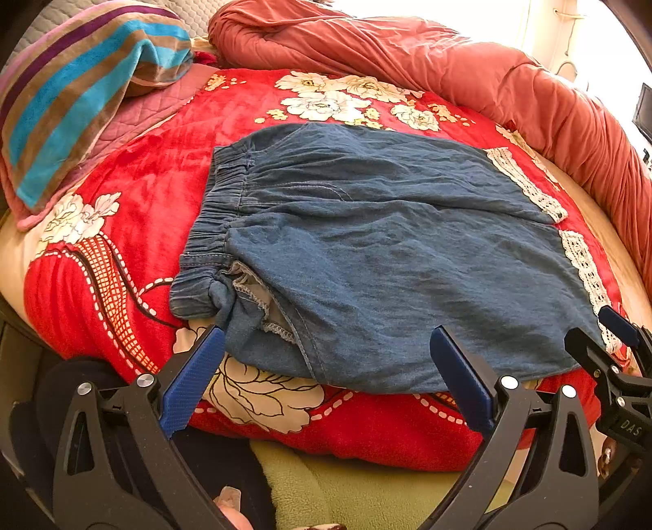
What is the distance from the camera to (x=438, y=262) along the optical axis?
0.622 ft

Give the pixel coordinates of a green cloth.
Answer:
(346, 480)

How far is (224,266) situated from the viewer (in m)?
0.15

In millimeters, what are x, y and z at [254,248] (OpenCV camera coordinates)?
(-46, -8, 158)

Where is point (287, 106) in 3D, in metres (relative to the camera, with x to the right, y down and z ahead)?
(-0.068, -0.277, 0.385)

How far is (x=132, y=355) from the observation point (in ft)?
0.41

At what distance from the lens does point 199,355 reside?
8.2 centimetres

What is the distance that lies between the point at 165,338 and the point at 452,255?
0.23m

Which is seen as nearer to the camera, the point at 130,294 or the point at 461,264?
the point at 130,294

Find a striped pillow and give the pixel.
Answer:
(81, 93)

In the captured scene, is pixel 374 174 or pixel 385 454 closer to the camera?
pixel 385 454

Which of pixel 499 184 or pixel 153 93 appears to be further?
pixel 153 93

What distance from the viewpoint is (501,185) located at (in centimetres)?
31.8

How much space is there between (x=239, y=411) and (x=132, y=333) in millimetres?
92

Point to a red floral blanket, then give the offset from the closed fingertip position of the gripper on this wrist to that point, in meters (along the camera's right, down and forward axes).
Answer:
(154, 191), offset (-0.190, -0.112, 0.095)

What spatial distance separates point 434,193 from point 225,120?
33.4cm

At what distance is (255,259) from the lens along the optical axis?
14.5cm

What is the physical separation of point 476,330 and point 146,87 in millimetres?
671

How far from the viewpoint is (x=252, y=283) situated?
14.6cm

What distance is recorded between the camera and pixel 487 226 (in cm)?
23.3
